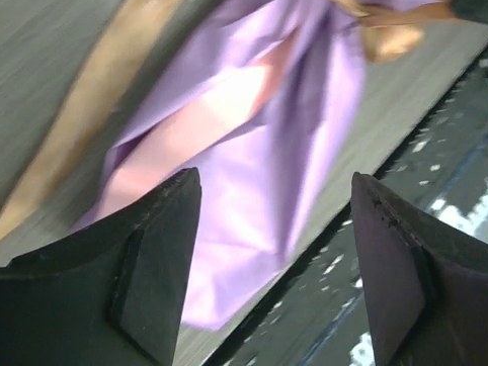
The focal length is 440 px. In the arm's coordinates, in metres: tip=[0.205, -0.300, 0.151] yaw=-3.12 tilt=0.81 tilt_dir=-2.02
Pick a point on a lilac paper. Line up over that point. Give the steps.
Lilac paper: pixel (264, 168)
Spot straight below the gripper: (202, 135)
Offset right in the image ≈ 0.040 m
Offset up in the image ≈ -0.025 m
Image right, in the arm's axes = (cos(yaw), sin(yaw)) = (cos(-3.12), sin(-3.12)) = (-1.000, -0.022)
Image up, in the arm's axes = (-sin(yaw), cos(yaw)) = (0.022, -1.000)
Move = offset right * image right + offset up * image up = 0.040 * (-1.000, -0.022) + (-0.025) * (0.022, -1.000) = (-0.041, 0.024) m
Goal = tip + move = (0.205, -0.300) + (-0.041, 0.024) = (0.164, -0.276) m
Length of the move = sqrt((-0.041)^2 + 0.024^2) = 0.048 m
Lined up already (within 0.02 m)? 0.048 >= 0.02, so no
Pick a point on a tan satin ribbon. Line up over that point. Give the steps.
Tan satin ribbon: pixel (390, 27)
Spot straight below the gripper: (202, 135)
Offset right in the image ≈ 0.104 m
Offset up in the image ≈ 0.056 m
Image right, in the arm's axes = (cos(yaw), sin(yaw)) = (cos(-3.12), sin(-3.12)) = (-1.000, -0.022)
Image up, in the arm's axes = (-sin(yaw), cos(yaw)) = (0.022, -1.000)
Move = offset right * image right + offset up * image up = 0.104 * (-1.000, -0.022) + 0.056 * (0.022, -1.000) = (-0.103, -0.058) m
Goal = tip + move = (0.205, -0.300) + (-0.103, -0.058) = (0.102, -0.358) m
Length of the move = sqrt((-0.103)^2 + (-0.058)^2) = 0.118 m
Lined up already (within 0.02 m)? 0.118 >= 0.02, so no
